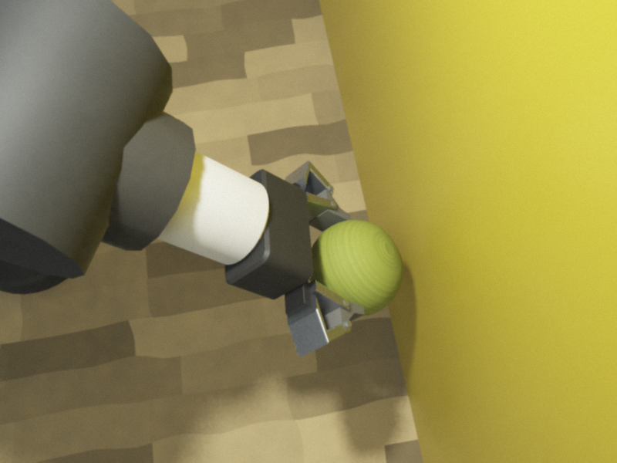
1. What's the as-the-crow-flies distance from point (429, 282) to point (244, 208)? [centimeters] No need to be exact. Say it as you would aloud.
fifteen centimetres
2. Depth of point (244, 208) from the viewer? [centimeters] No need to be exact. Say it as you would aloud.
thirty-four centimetres
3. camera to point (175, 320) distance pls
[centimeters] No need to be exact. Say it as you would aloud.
sixty centimetres
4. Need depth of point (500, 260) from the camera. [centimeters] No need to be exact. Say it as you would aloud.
twenty-seven centimetres
